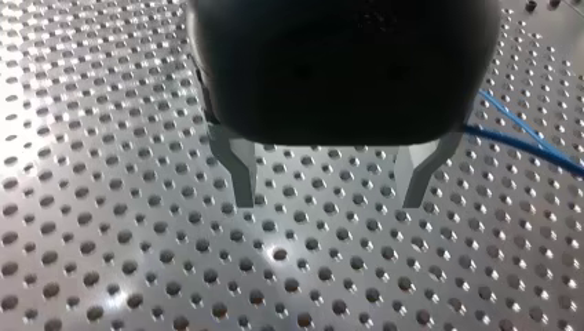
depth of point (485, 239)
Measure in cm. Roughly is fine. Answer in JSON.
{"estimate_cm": 25}

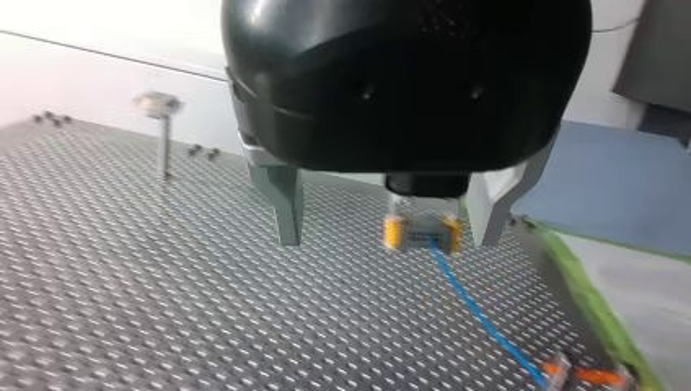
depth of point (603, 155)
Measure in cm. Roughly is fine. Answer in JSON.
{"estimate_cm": 114}

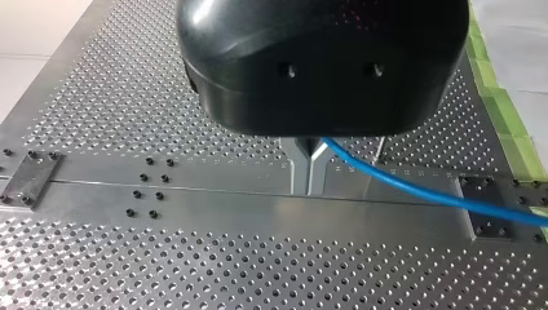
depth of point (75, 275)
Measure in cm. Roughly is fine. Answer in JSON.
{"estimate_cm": 46}

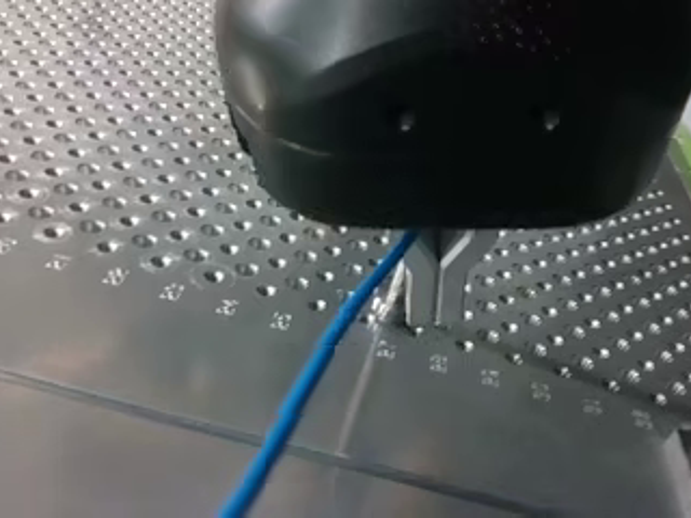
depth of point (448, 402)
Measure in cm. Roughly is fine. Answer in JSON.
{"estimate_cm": 22}

